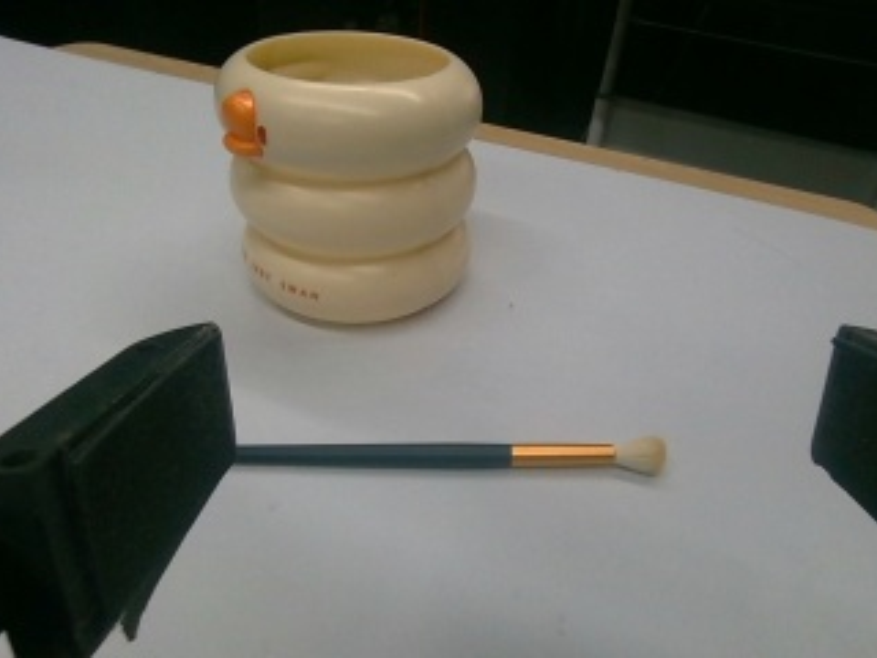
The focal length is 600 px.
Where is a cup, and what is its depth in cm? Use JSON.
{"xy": [349, 171], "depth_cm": 20.6}
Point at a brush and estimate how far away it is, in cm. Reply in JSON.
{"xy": [450, 456], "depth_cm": 19.9}
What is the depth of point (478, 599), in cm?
16.6
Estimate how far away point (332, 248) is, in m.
0.224
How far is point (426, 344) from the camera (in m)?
0.250
